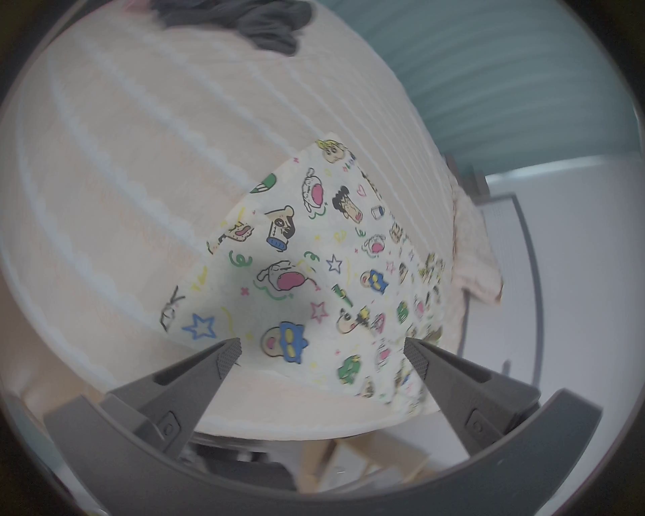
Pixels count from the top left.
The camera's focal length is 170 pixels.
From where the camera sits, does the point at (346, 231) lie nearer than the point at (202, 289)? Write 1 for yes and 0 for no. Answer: 0
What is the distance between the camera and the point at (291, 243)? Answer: Looks like 7.4 in.
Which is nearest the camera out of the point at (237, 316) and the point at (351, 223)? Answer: The point at (237, 316) is nearer the lens.
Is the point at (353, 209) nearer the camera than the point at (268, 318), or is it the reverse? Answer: It looks like the point at (268, 318) is nearer.
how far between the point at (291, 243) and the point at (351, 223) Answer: They're about 4.4 in apart.
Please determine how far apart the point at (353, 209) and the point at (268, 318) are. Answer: Roughly 7.7 in in a straight line.
